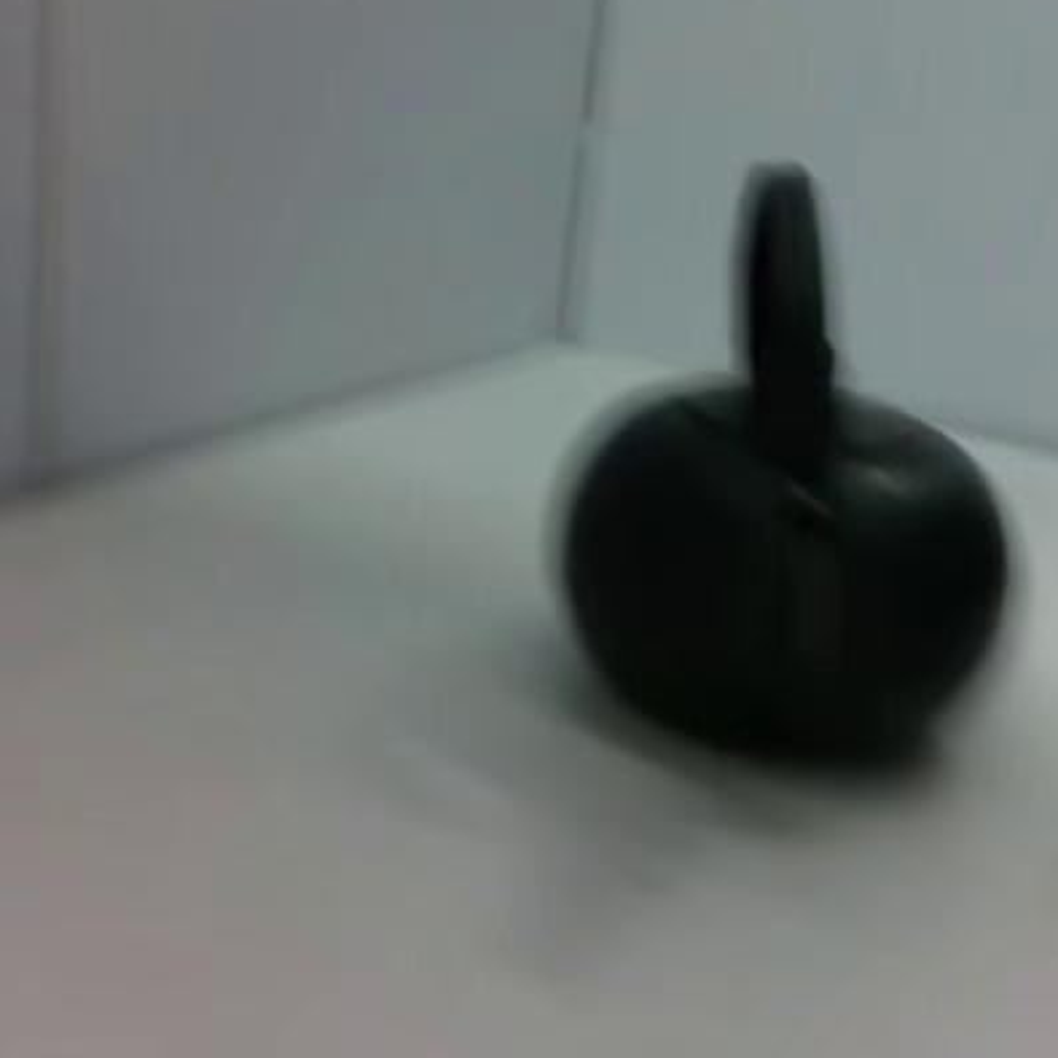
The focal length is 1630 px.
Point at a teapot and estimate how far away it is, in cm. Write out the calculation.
Location: (782, 565)
Edge pixels: (650, 400), (1003, 605)
Apparent size = sqrt((1003 - 650)^2 + (605 - 400)^2) = 408 px
True size ≈ 11.1 cm
Depth = focal length * true size / apparent size = 1630 * 11.1 / 408 = 44.3 cm
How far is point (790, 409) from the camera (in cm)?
43.1
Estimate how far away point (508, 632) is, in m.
0.518
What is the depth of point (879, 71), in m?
0.832
